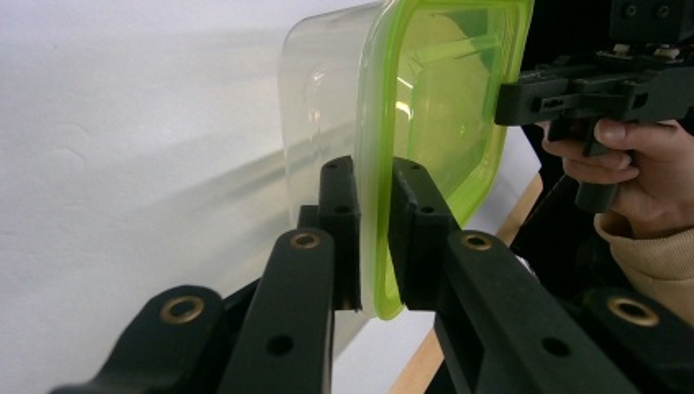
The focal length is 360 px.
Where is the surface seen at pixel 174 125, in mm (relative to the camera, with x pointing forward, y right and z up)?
(158, -77, 32)

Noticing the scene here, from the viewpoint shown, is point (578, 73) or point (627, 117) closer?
point (627, 117)

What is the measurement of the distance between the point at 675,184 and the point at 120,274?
12.61 inches

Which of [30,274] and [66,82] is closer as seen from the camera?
[30,274]

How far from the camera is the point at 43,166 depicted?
121mm

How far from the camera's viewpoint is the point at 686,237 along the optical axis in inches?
10.31

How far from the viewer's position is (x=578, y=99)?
0.195 m

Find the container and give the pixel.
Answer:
(327,105)

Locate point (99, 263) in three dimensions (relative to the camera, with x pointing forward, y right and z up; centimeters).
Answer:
(12.2, -8.5, -2.3)

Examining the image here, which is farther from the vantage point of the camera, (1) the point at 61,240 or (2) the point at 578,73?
(2) the point at 578,73

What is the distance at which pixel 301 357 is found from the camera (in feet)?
0.157

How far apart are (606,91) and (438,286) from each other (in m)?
0.181

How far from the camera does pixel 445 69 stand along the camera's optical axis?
0.577 ft

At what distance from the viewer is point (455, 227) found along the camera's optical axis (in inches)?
3.25

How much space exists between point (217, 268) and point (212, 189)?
3.5cm

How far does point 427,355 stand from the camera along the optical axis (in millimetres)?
231

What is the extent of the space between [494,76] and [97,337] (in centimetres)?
21.3

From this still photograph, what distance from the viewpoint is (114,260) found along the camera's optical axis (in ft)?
0.409
